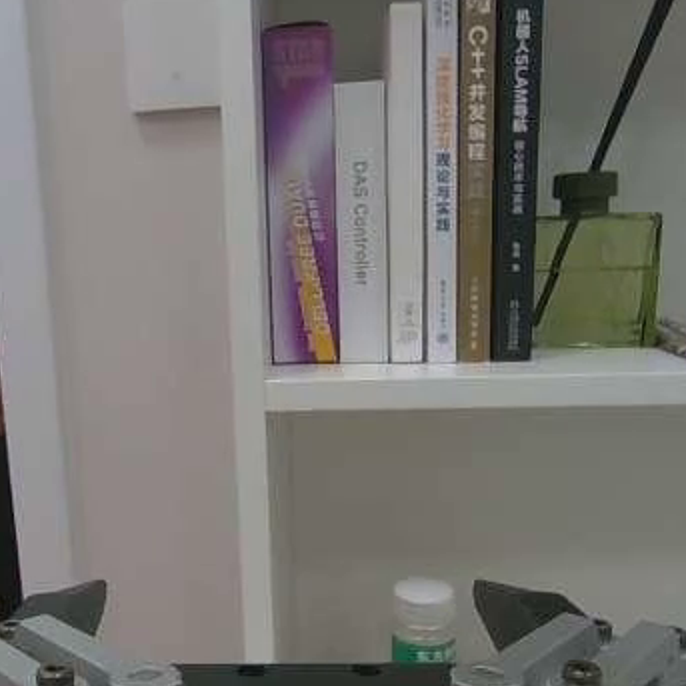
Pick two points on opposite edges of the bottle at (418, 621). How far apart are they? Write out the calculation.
Physical span ≈ 3.5 cm
Edges: (397, 621), (453, 621)
Apparent span = 453 - 397 = 56 px
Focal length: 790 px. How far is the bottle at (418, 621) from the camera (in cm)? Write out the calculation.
Distance from the camera = focal length · physical span / apparent span = 790 · 3.5 / 56 = 49.4 cm
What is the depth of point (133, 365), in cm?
70.9
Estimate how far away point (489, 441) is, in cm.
68.2
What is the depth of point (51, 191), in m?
0.685
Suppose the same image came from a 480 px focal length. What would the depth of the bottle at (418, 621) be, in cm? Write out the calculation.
Distance from the camera = focal length · physical span / apparent span = 480 · 3.5 / 56 = 30.0 cm
